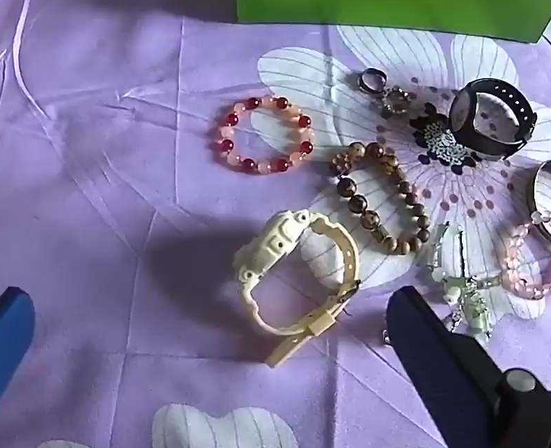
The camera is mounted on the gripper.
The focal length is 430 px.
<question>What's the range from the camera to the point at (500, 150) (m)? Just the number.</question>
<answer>0.258</answer>
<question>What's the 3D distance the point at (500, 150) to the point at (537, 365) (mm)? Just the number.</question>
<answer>141</answer>
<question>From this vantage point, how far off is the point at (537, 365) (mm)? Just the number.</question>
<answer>221</answer>
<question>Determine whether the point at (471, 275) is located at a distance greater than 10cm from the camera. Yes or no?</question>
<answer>yes</answer>
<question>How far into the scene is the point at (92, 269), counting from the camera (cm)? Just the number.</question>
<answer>22.9</answer>
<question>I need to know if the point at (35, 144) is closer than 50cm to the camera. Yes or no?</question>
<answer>yes</answer>
